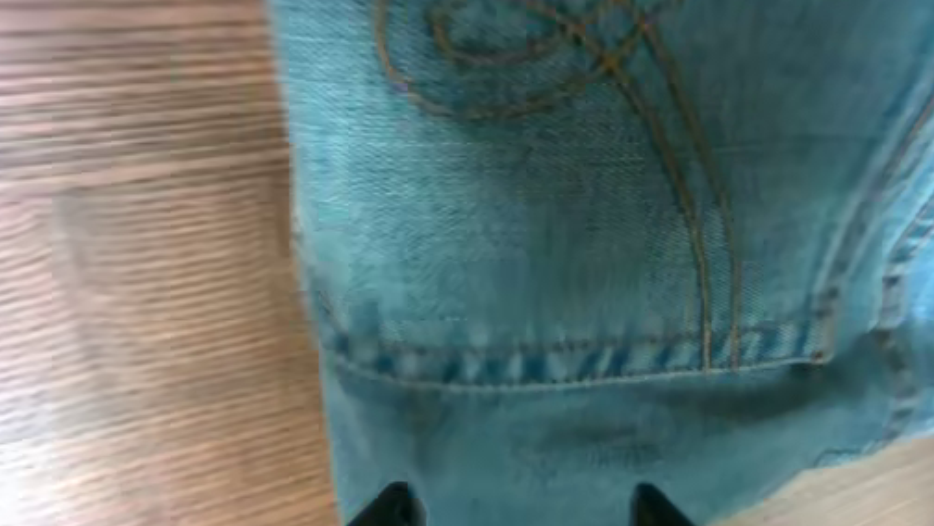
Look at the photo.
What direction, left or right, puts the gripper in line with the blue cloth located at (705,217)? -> right
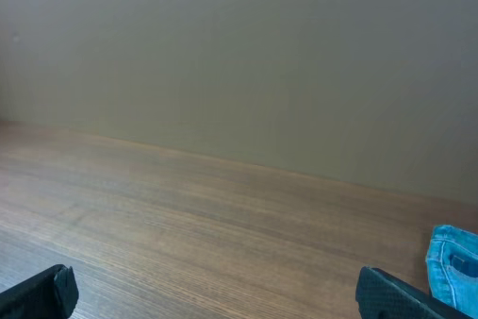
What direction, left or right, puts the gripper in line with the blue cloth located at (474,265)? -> right
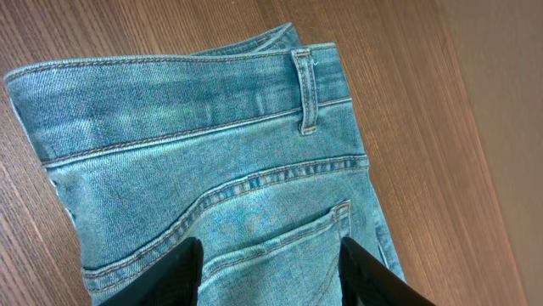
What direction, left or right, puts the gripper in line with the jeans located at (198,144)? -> left
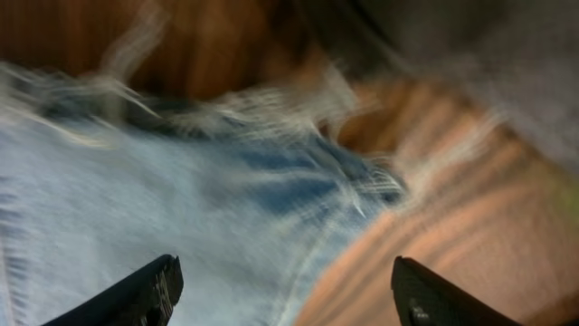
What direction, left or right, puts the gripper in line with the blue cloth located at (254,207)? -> left
